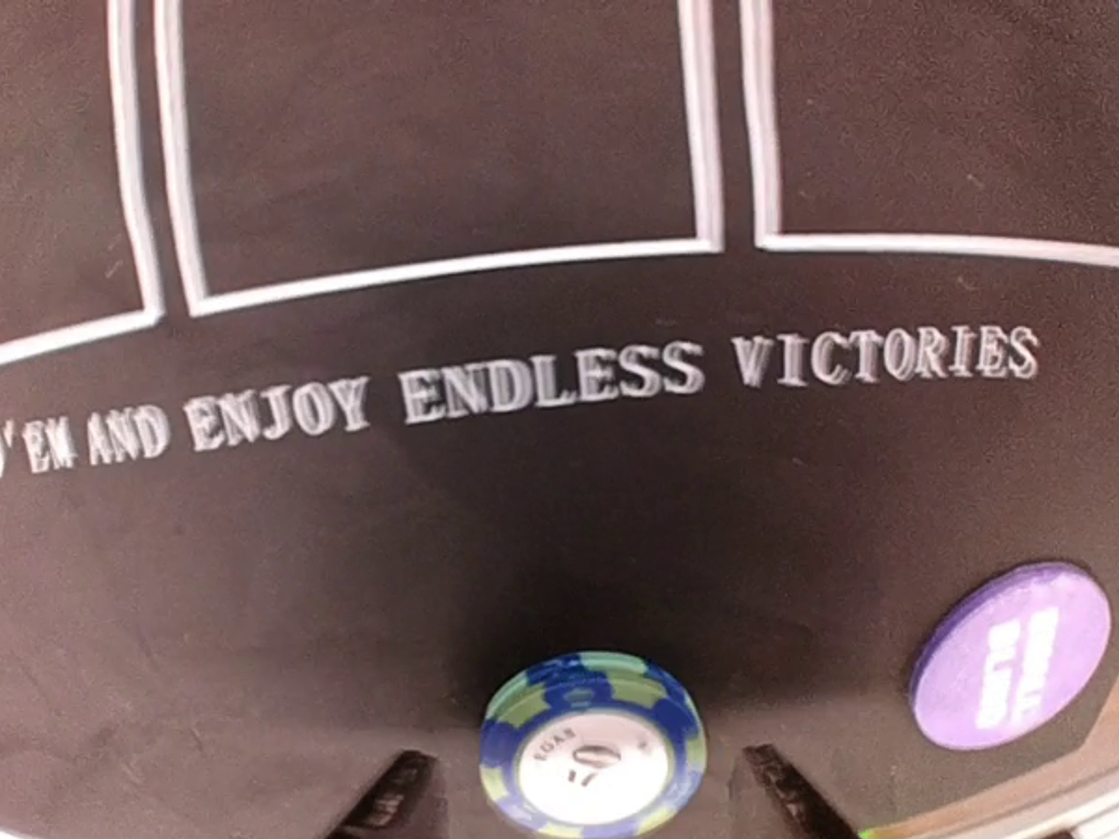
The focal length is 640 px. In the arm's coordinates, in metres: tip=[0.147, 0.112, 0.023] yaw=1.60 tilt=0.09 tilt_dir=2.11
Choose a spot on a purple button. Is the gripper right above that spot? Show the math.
Purple button: at (1019, 647)
Going straight down, the gripper lands at: (584, 753)
Error right in the image ≈ 0.087 m
Error up in the image ≈ 0.007 m
Image right, in the arm's axes = (cos(yaw), sin(yaw)) = (cos(1.60), sin(1.60)) = (-0.029, 1.000)
Image up, in the arm's axes = (-sin(yaw), cos(yaw)) = (-1.000, -0.029)
Move = error right × image right + error up × image up = 0.087 × (-0.029, 1.000) + 0.007 × (-1.000, -0.029) = (-0.010, 0.087) m
Goal = tip + move = (0.147, 0.112) + (-0.010, 0.087) = (0.137, 0.199) m
Length of the move = √((-0.010)² + 0.087²) = 0.088 m
Lined up (within 0.02 m)? 0.088 ≥ 0.02, so no
